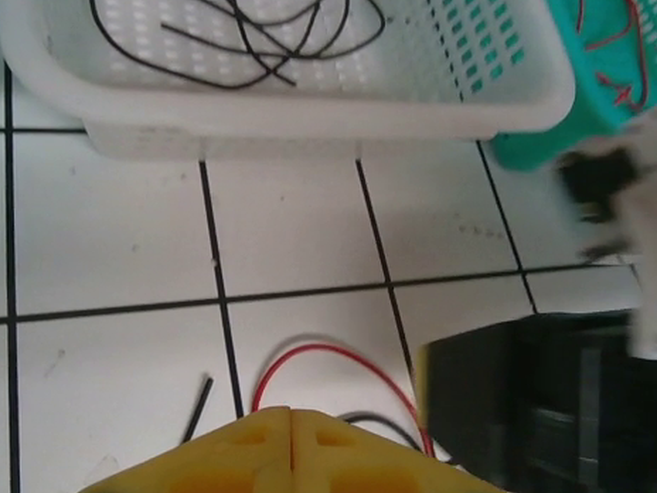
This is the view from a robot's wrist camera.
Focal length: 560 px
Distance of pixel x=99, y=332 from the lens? 256 mm.
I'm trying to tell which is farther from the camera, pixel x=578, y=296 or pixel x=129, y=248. Pixel x=578, y=296.
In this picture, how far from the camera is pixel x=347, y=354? 302 mm.
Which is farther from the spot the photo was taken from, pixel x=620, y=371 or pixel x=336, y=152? Pixel x=336, y=152.
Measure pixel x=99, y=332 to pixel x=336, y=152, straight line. 163 mm.
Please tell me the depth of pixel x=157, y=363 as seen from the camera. 262 mm.
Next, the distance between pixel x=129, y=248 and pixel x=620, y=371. 216 mm.
